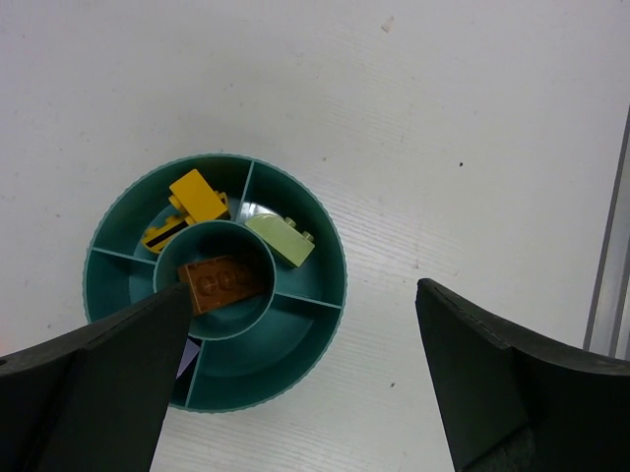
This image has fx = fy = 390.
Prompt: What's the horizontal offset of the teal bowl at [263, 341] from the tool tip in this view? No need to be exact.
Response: 3 cm left

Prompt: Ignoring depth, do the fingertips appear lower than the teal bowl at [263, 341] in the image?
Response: no

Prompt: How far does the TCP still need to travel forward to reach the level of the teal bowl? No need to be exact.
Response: 5 cm

